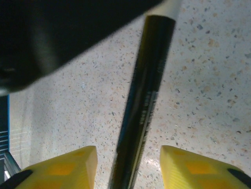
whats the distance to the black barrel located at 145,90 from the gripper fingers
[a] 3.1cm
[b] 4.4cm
b

